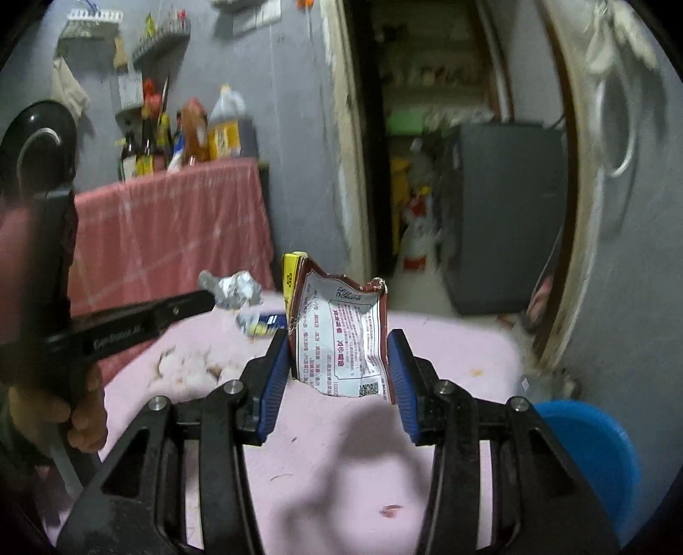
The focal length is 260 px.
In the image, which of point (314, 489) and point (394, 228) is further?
point (394, 228)

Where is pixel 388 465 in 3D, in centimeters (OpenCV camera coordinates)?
(3.7, 13.9, 14.6)

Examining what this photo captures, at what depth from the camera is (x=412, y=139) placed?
1436 mm

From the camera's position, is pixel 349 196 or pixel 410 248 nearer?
pixel 349 196

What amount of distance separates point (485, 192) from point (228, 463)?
1045 mm

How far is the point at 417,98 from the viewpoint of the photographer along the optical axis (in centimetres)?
147.9

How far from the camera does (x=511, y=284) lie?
95.0cm

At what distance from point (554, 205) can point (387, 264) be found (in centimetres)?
100.3

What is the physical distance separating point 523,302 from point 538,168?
592 mm

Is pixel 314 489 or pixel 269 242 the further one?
pixel 269 242

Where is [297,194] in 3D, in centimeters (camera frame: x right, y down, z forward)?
(-10.7, -21.0, 69.2)

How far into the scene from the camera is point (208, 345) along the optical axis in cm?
30.6

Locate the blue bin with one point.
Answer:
(597,452)

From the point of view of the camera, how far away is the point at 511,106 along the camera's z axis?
1.141 metres

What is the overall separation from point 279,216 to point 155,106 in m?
0.676

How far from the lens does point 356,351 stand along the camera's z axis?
4.99 inches

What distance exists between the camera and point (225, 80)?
0.592 meters

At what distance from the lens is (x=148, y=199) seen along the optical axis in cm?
33.1

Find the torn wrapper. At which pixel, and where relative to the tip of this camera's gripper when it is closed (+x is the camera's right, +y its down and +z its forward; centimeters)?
[341,333], offset (0.1, -0.5, -0.1)
